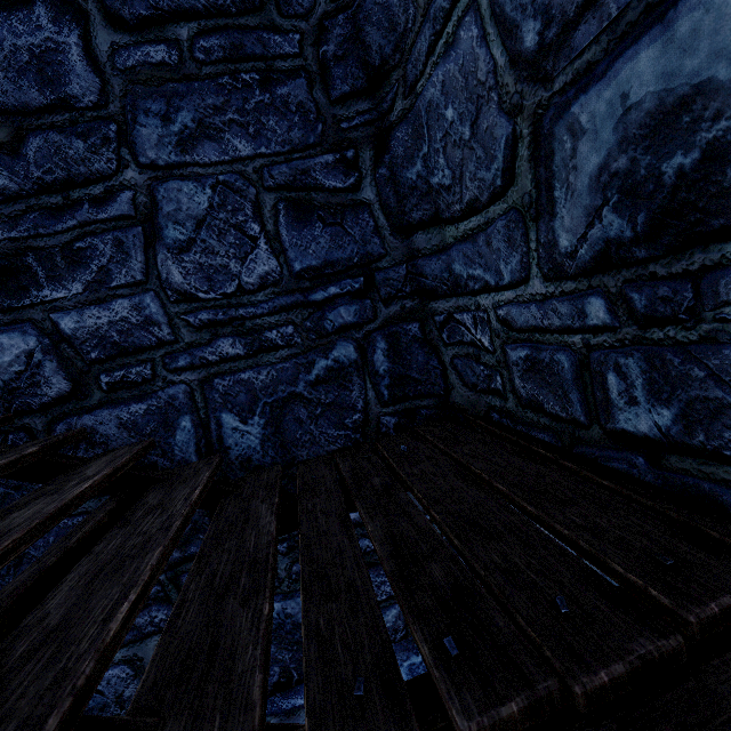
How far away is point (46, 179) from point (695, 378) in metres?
3.35

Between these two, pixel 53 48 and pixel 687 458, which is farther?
pixel 53 48

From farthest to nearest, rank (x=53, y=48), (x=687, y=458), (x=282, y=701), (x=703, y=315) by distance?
(x=282, y=701), (x=53, y=48), (x=687, y=458), (x=703, y=315)

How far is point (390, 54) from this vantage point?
2.26m

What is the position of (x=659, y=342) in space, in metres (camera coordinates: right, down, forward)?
(0.92, -0.07, 1.14)

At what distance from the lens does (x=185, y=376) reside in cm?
247

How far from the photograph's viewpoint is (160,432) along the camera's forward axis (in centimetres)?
246

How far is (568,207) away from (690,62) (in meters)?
0.48

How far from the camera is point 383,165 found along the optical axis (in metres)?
2.53

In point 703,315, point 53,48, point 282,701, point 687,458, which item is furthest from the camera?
point 282,701

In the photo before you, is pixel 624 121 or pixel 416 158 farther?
pixel 416 158

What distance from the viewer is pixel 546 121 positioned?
51.8 inches

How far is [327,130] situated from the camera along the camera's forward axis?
8.32 ft

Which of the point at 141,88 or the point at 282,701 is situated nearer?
the point at 141,88

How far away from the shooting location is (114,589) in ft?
3.61

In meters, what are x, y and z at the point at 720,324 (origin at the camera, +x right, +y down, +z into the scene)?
(0.94, -0.11, 0.97)

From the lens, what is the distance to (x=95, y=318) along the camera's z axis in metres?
2.34

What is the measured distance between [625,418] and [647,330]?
359 mm

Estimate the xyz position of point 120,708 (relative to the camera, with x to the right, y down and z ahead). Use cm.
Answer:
(-170, 238, 254)

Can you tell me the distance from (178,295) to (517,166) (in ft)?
6.92

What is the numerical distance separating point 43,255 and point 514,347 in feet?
9.34

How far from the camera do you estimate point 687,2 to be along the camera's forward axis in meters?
0.85

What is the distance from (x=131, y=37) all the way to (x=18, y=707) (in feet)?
10.6
